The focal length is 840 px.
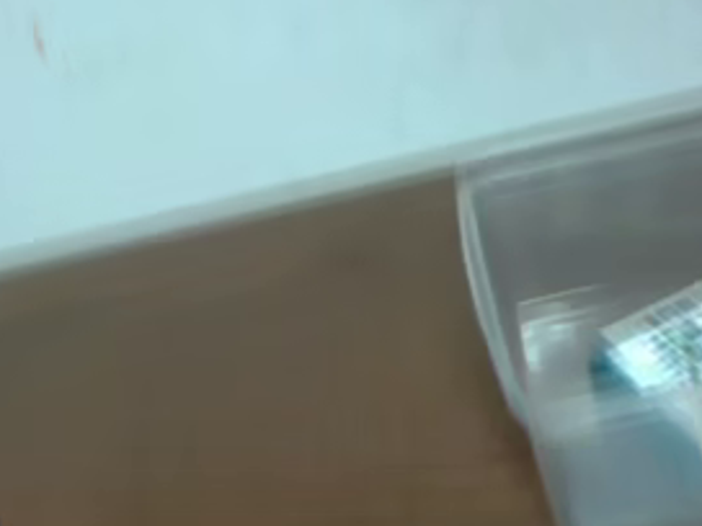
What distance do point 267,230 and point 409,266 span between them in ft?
0.461

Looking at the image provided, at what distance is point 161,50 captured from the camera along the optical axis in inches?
23.95

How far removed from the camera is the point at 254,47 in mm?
604

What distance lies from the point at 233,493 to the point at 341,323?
13.5cm

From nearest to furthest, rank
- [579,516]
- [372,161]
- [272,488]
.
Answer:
[579,516]
[272,488]
[372,161]

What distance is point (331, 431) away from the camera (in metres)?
0.446

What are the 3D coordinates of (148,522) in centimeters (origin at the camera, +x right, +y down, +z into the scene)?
(-9.7, 12.5, 42.9)

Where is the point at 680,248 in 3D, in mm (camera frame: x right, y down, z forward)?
(184, -8, 451)

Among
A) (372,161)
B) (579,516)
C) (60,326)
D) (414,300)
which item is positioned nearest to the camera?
(579,516)

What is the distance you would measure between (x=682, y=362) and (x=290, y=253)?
315 mm

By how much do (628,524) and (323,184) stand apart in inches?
15.77

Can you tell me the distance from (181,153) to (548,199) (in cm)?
32.1

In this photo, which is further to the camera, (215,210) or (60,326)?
(215,210)

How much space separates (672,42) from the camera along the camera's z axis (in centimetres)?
59.5

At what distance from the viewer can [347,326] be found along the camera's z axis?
522mm

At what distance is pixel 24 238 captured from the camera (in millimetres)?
691

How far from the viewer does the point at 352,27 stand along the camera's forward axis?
59.3 centimetres

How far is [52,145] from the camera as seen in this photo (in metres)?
0.649

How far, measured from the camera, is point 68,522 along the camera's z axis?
442 millimetres

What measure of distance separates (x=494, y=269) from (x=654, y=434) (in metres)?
0.176

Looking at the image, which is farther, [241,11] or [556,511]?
[241,11]

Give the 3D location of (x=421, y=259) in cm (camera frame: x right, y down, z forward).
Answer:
(4.9, -0.3, 56.3)

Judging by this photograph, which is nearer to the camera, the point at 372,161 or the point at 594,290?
the point at 594,290
